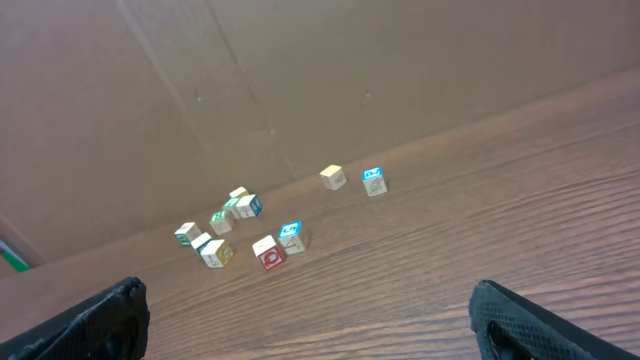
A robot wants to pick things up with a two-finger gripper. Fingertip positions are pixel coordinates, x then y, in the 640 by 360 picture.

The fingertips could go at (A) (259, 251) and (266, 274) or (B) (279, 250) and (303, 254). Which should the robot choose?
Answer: A

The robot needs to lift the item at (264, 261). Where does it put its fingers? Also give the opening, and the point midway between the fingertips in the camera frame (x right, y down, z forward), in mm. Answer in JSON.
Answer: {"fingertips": [[254, 260], [275, 266]], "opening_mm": 46, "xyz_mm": [-70, 114, 436]}

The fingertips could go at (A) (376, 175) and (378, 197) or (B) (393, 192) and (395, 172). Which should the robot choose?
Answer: A

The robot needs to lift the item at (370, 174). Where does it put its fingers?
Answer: [[361, 190], [392, 181]]

